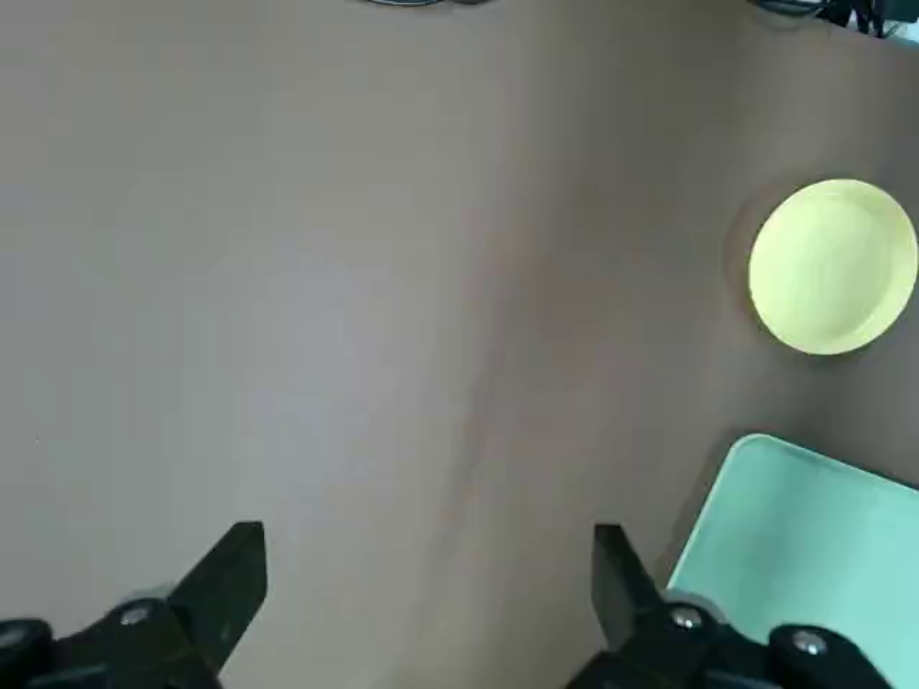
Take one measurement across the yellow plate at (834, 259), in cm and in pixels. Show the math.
Physical size ≈ 18.7 cm
Opposite edges: (834, 180), (834, 353)
Apparent size = 353 - 180 = 173 px
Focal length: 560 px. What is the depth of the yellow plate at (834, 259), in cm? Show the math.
Distance from the camera = focal length · physical size / apparent size = 560 · 18.7 / 173 = 60.5 cm
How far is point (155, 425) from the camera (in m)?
0.60
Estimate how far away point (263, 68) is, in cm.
55.1
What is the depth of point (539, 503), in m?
0.63
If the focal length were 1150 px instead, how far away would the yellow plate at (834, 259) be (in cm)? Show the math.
Distance from the camera = focal length · physical size / apparent size = 1150 · 18.7 / 173 = 124.3 cm
